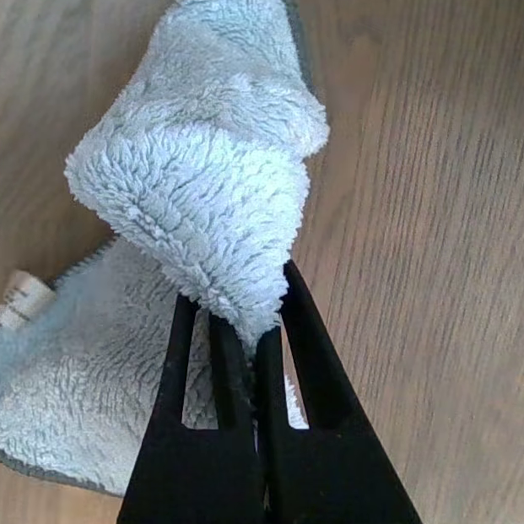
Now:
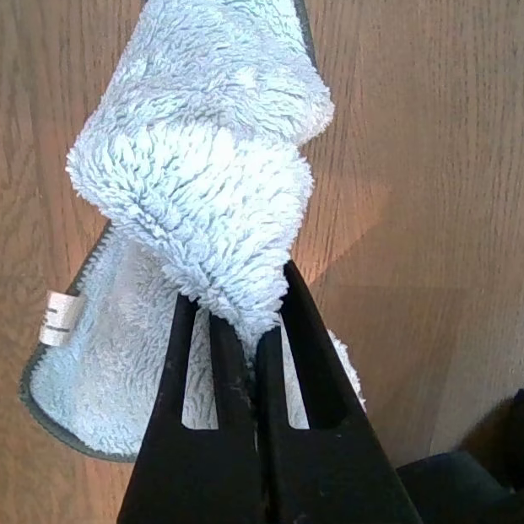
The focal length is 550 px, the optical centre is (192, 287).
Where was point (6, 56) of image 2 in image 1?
out of view
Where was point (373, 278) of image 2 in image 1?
out of view
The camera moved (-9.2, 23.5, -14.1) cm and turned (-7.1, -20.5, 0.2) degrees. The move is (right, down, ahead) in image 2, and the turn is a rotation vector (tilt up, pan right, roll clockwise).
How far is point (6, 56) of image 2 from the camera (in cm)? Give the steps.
In image 1: out of view, so can't triangulate
Estimated depth ≈ 40.8 cm
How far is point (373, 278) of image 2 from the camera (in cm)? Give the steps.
In image 1: out of view, so can't triangulate
Estimated depth ≈ 48.7 cm
